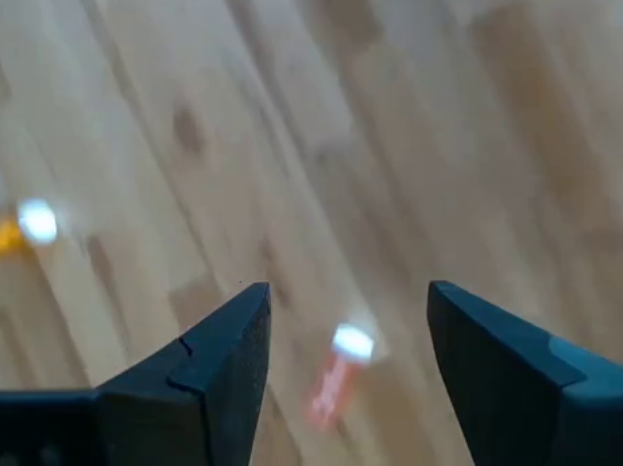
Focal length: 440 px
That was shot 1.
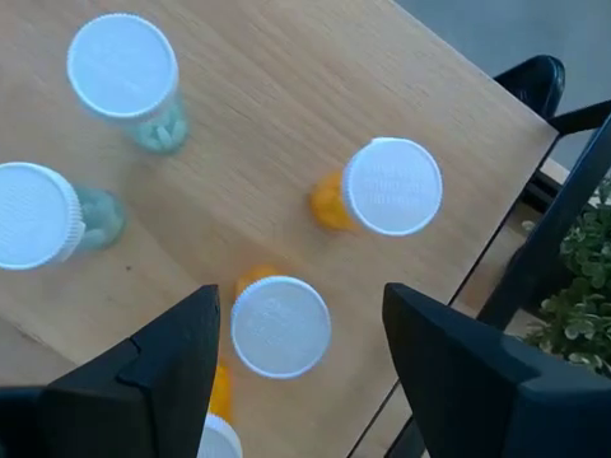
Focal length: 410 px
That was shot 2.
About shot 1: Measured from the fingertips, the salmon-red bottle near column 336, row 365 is 20 centimeters away.
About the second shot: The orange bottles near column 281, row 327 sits 1 centimeter from the gripper's fingertips.
